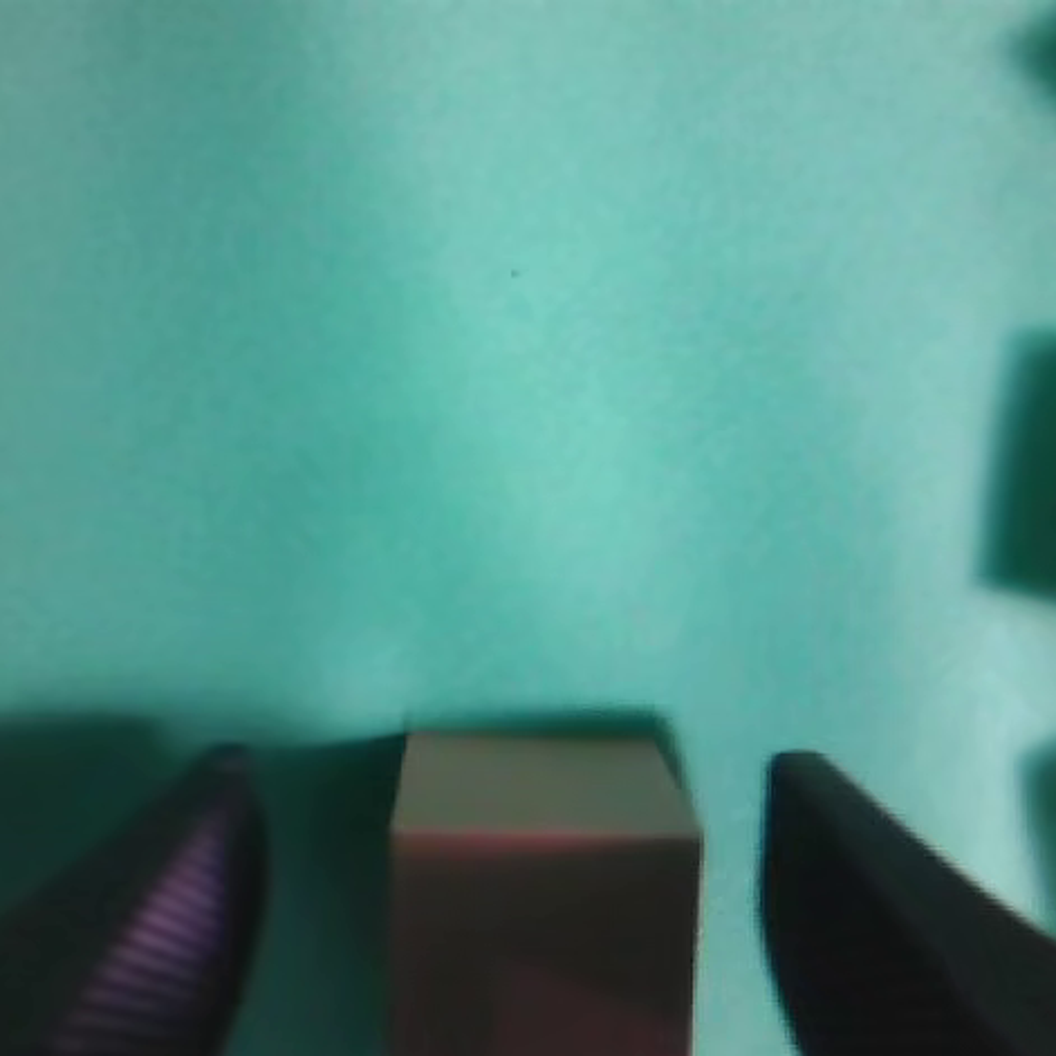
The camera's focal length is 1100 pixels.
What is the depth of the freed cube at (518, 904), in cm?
10.5
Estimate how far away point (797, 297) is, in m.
0.132
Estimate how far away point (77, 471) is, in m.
0.134
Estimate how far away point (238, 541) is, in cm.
13.4
